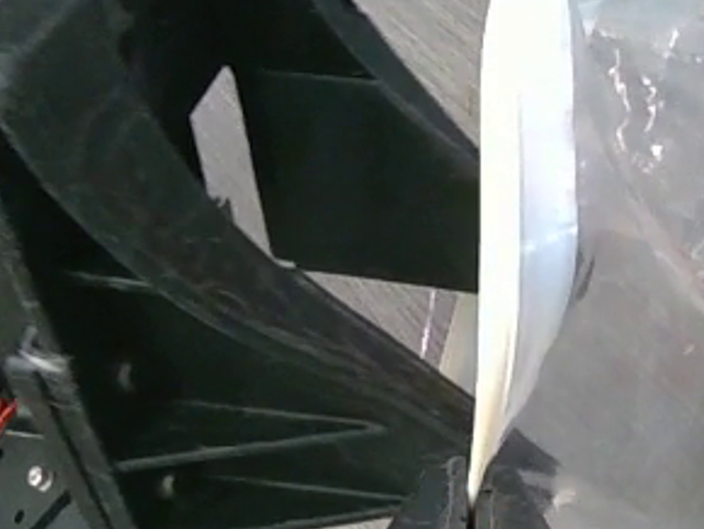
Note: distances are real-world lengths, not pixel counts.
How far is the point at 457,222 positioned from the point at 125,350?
0.08m

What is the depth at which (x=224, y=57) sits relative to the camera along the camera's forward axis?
0.21 metres

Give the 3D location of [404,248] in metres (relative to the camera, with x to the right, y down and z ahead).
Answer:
(0.013, -0.003, 0.224)

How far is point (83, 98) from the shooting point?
0.430 ft

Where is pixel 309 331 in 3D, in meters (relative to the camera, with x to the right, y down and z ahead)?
(-0.006, 0.011, 0.151)

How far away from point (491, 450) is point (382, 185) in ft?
0.34

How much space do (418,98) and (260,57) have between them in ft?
0.11

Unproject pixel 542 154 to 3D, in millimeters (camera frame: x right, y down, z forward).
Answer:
(26, -15, 132)

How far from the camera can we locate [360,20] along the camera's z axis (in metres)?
0.20

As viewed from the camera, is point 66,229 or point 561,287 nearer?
point 561,287

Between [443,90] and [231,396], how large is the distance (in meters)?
0.24

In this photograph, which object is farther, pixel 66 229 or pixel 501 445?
pixel 66 229

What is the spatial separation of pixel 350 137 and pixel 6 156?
88 mm

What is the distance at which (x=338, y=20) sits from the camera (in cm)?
19.7

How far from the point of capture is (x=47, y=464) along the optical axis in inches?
16.64

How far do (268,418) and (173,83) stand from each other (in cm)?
6.5

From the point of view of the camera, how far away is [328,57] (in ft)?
0.65

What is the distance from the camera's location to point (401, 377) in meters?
0.16

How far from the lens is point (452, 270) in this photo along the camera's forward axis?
22.4 centimetres

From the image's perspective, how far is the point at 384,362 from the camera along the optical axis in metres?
0.16
